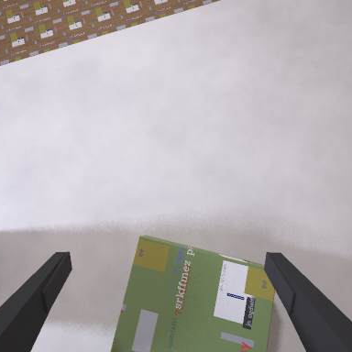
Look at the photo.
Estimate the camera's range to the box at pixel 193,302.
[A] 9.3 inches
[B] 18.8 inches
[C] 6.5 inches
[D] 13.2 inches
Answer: C
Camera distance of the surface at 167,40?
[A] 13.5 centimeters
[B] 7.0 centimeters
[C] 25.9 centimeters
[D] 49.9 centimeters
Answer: C
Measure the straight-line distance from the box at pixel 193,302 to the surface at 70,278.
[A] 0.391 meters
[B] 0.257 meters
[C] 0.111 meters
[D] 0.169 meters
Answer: C
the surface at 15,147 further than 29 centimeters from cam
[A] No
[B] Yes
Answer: A
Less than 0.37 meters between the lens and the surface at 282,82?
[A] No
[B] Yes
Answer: B
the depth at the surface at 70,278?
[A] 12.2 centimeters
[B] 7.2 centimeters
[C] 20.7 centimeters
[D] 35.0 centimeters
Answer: C
